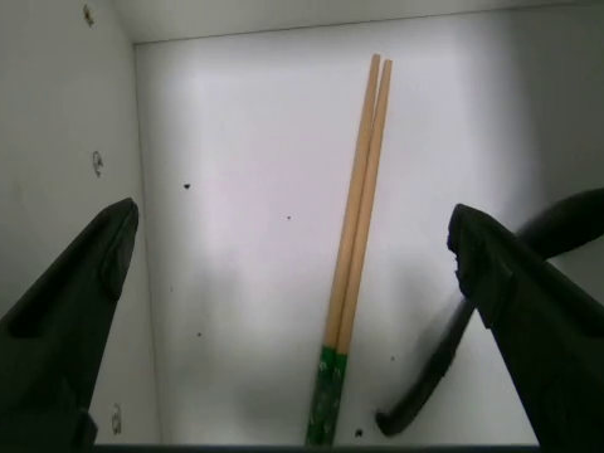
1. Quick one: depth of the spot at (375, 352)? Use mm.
about 207 millimetres
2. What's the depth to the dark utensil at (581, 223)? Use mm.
about 209 millimetres
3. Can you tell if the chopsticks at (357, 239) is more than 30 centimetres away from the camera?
no
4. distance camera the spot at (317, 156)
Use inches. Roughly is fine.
about 9 inches
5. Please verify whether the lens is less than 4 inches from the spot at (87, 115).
no
